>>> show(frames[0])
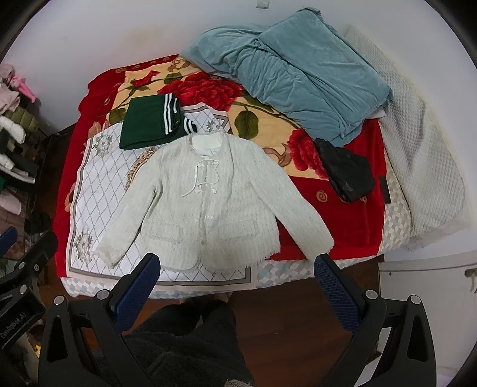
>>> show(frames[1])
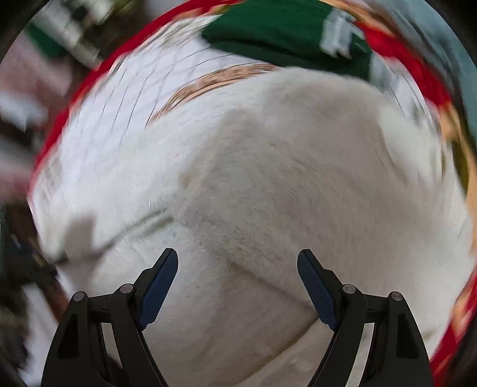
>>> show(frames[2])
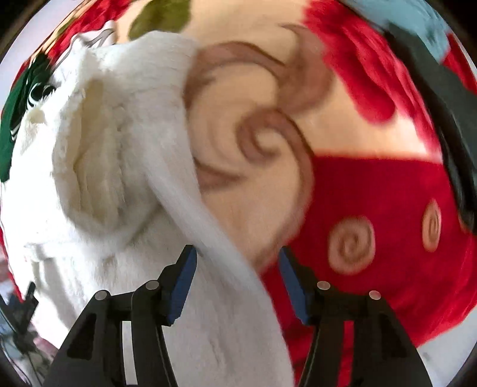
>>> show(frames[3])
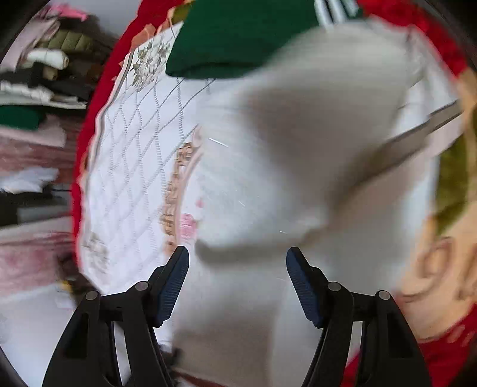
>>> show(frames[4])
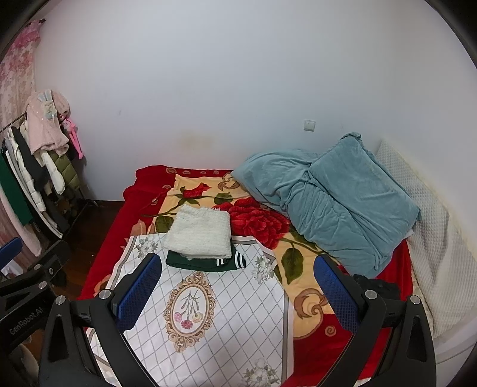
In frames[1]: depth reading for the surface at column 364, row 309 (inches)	2.1
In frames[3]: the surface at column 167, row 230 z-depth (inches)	11.3
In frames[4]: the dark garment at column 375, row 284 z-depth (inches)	36.4
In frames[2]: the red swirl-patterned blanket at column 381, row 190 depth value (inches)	4.8
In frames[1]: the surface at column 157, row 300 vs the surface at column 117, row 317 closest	surface at column 117, row 317
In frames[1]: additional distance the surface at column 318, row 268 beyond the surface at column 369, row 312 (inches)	1.4
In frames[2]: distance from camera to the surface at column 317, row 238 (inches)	5.1
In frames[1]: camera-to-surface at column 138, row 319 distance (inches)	2.1
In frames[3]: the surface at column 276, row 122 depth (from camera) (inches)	8.1
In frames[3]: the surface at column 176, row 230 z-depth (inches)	11.0
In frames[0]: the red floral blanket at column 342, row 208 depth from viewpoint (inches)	27.8
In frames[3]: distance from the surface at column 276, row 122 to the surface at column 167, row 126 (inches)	7.4
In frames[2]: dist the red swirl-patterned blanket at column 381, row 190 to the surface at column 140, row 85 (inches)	9.1
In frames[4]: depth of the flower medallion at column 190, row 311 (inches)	31.1
